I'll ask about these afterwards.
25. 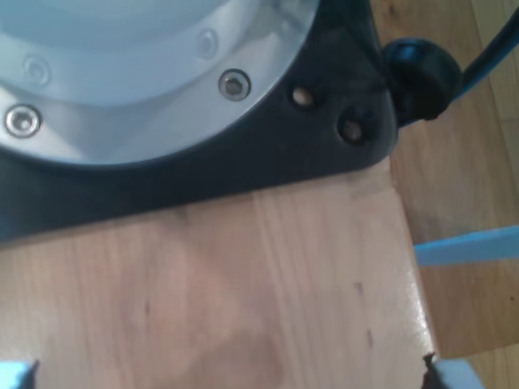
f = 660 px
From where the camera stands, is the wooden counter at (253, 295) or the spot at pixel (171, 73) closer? The spot at pixel (171, 73)
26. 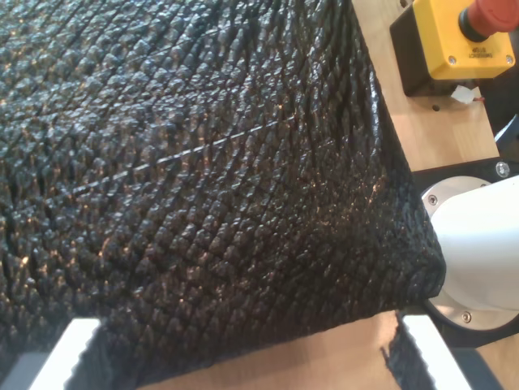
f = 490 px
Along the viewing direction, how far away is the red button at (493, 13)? 36.9 cm
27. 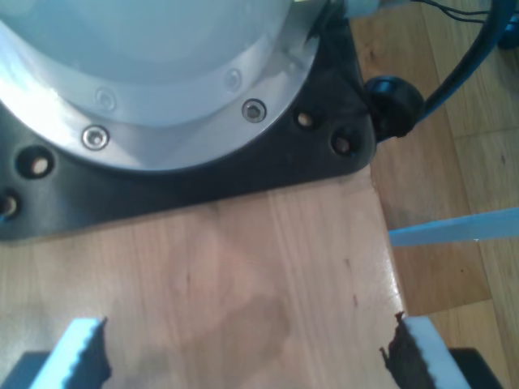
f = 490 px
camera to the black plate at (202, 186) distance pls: 16.7 cm
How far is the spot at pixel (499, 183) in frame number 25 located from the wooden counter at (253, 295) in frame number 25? 101.5 cm
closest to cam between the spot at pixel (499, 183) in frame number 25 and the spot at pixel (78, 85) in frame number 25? The spot at pixel (78, 85) in frame number 25
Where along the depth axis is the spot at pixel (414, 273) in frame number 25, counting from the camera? 19.3 cm
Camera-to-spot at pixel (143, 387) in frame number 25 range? 17.6 cm
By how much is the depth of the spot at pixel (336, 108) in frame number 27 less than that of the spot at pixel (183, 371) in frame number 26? 5.4 cm
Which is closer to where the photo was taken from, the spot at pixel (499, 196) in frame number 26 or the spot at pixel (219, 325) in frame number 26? The spot at pixel (219, 325) in frame number 26
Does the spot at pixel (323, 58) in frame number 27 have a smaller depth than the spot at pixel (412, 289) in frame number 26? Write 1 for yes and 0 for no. 1
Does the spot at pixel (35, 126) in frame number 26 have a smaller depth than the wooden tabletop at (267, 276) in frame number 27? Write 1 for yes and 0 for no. 0
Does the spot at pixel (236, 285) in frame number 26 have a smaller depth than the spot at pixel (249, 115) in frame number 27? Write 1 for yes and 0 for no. 0
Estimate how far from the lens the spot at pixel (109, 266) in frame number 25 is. 17.8 cm
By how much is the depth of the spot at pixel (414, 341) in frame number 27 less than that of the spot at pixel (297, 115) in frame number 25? 7.1 cm
